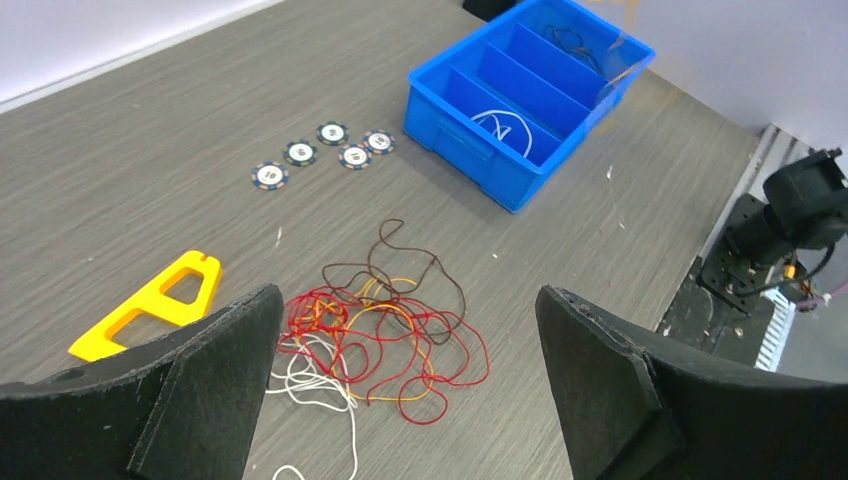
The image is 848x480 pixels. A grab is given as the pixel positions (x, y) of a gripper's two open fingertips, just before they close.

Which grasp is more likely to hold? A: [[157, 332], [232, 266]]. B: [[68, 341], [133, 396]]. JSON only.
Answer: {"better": "A", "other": "off_balance"}

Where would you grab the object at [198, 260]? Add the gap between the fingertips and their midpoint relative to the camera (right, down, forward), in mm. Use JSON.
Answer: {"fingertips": [[138, 284], [199, 333]], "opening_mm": 79, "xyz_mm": [-239, 63, 400]}

